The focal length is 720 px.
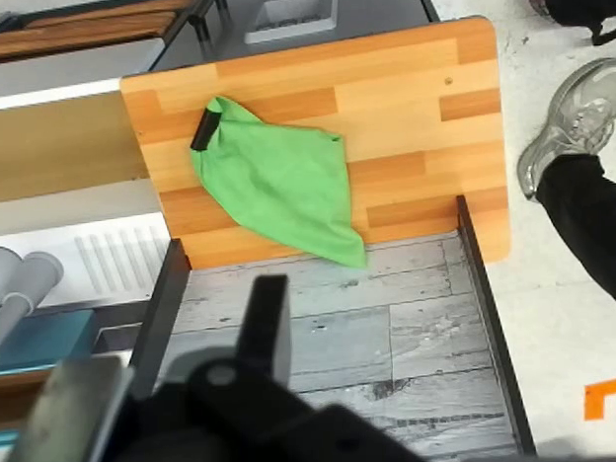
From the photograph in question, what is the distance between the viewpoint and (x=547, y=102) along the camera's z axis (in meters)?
1.30

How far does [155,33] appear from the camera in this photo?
3.147 feet

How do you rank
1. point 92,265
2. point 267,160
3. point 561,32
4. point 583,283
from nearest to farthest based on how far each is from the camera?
point 267,160 → point 92,265 → point 561,32 → point 583,283

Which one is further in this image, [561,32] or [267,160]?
[561,32]

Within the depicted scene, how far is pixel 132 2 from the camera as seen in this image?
48.30 inches

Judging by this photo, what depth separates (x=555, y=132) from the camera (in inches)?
50.85

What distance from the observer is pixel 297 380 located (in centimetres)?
67.6

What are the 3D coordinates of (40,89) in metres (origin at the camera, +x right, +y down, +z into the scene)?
(-0.291, -0.156, 0.820)

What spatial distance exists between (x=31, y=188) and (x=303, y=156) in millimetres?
419

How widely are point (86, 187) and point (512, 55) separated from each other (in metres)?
0.76

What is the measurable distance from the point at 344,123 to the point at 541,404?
118.9 centimetres

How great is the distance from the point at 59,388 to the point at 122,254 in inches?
32.76

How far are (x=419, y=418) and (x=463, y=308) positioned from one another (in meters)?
0.14

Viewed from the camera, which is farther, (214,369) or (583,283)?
(583,283)

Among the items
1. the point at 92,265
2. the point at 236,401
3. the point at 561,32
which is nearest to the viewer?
the point at 236,401

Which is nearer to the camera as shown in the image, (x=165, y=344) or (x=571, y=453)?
(x=165, y=344)

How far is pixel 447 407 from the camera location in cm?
60.0

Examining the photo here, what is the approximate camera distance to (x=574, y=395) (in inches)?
66.17

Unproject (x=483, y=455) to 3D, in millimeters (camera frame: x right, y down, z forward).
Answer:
(135, 173, 551)

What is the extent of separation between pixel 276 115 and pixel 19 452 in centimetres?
69.5

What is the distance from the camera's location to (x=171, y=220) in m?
0.86

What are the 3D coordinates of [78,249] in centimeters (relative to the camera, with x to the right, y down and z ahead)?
(-28.2, 2.2, 92.3)

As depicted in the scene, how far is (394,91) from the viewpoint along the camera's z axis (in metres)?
0.74
